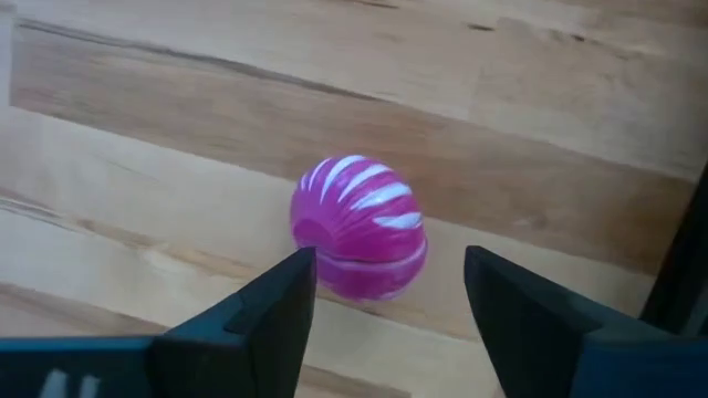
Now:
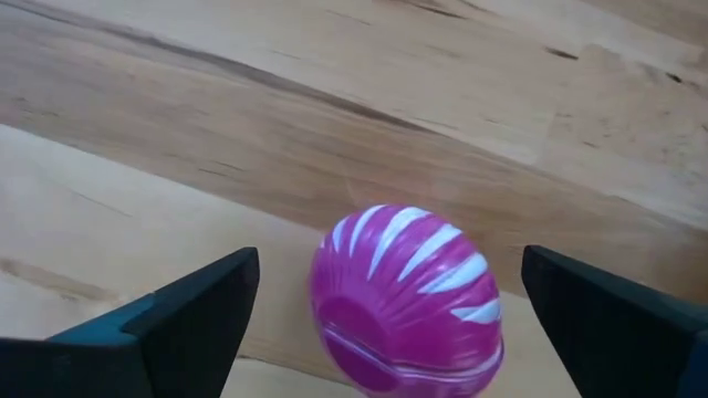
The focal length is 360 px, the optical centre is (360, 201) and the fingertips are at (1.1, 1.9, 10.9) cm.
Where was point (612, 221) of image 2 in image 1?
[535, 160]
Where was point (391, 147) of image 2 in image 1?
[351, 115]
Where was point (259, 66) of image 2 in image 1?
[247, 63]
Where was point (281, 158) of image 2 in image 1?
[269, 131]
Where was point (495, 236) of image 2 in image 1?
[441, 177]
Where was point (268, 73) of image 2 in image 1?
[254, 67]
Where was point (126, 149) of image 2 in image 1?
[157, 133]
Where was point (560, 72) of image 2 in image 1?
[480, 43]
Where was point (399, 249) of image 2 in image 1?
[339, 182]
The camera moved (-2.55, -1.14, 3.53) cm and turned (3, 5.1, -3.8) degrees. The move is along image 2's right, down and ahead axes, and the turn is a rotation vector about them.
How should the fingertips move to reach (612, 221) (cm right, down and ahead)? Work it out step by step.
In image 1: (535, 160)
Lens distortion: small
With the camera's turn undone = (535, 160) rotated by (-3, -5.1, 3.8) degrees = (498, 190)
Shift in x = 498 - 612 = -114 px
Pixels from centre = 498 - 360 = 138 px
Depth = (focal length * move right - pixels from centre * move ahead) / shift = (360 * (-2.55) - 138 * 3.53) / (-114) = (-918 - 487.14) / (-114) = -1405.14 / (-114) = 12.3 cm
Right of the camera = (x - centre x) * depth / focal length = (612 - 360) * 12.3 / 360 = 8.6 cm
Down from the camera = (y - centre y) * depth / focal length = (221 - 201) * 12.3 / 360 = 0.7 cm
Offset = (right, down, depth) - fingertips = (8.6, 0.7, 12.3) - (1.1, 1.9, 10.9) = (7.5, -1.2, 1.4) cm
Is that point where the fingertips would close? no
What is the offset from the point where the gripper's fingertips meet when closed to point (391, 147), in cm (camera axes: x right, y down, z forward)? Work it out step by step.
In image 1: (351, 115)
Lens distortion: small
With the camera's turn undone = (351, 115) rotated by (-3, -5.1, 3.8) degrees = (324, 133)
Shift in x = 324 - 391 = -67 px
Pixels from centre = 324 - 360 = -36 px
Depth = (focal length * move right - pixels from centre * move ahead) / shift = (360 * (-2.55) - (-36) * 3.53) / (-67) = (-918 - (-127.08)) / (-67) = -790.92 / (-67) = 11.8 cm
Right of the camera = (x - centre x) * depth / focal length = (391 - 360) * 11.8 / 360 = 1.0 cm
Down from the camera = (y - centre y) * depth / focal length = (147 - 201) * 11.8 / 360 = -1.8 cm
Offset = (right, down, depth) - fingertips = (1.0, -1.8, 11.8) - (1.1, 1.9, 10.9) = (-0.1, -3.7, 0.9) cm
Is that point where the fingertips would close? no
